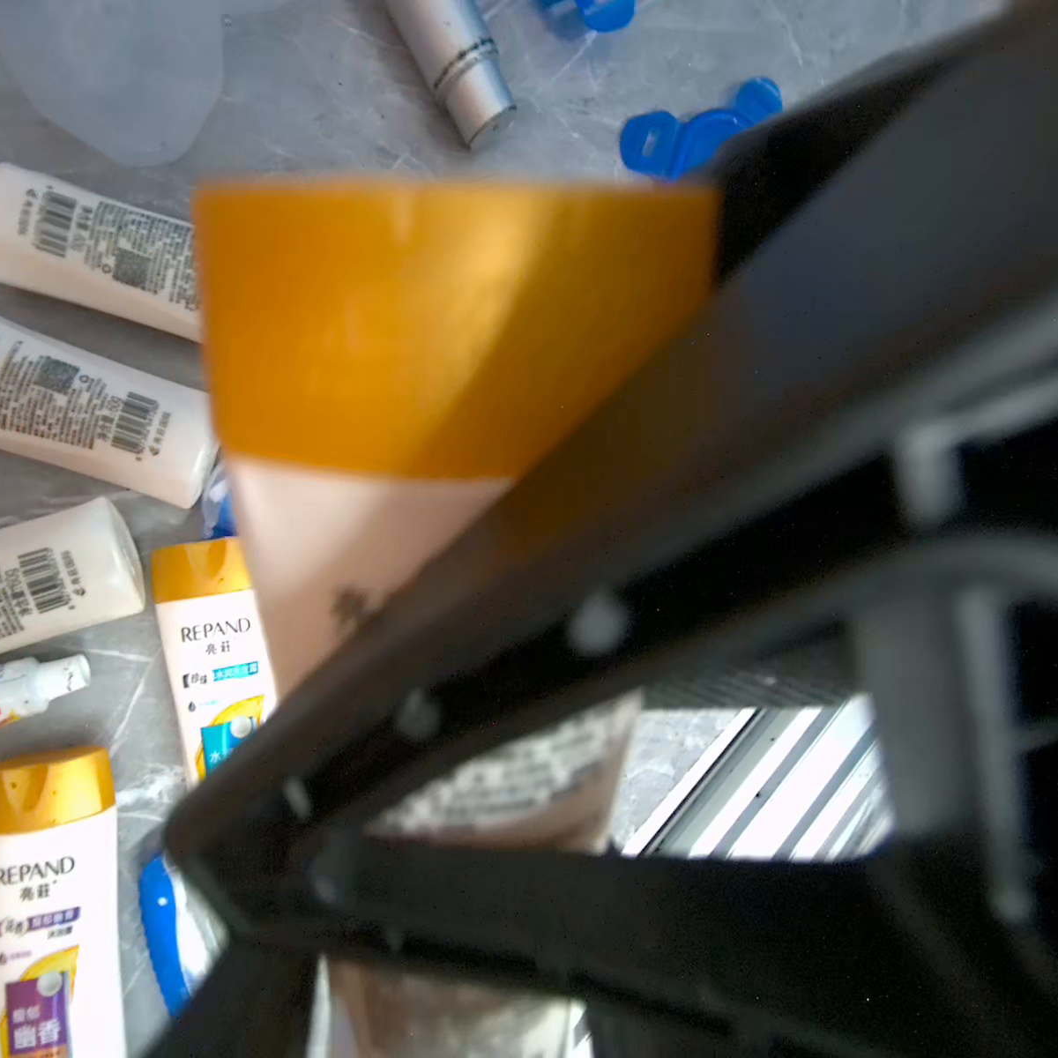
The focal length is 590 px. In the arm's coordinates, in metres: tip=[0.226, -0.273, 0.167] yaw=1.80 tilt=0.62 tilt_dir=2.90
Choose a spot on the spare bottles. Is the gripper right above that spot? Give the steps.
Spare bottles: pixel (11, 385)
Spot straight below the gripper: (339, 682)
Error right in the picture ~ -0.108 m
Error up in the picture ~ 0.099 m
Picture right, in the arm's axes = (cos(yaw), sin(yaw)) = (cos(1.80), sin(1.80)) = (-0.227, 0.974)
Picture up, in the arm's axes = (-sin(yaw), cos(yaw)) = (-0.974, -0.227)
Move = error right * picture right + error up * picture up = -0.108 * (-0.227, 0.974) + 0.099 * (-0.974, -0.227) = (-0.072, -0.128) m
Goal = tip + move = (0.226, -0.273) + (-0.072, -0.128) = (0.154, -0.401) m
Distance to move = sqrt((-0.072)**2 + (-0.128)**2) = 0.147 m
Lined up (within 0.02 m)? 0.147 >= 0.02, so no
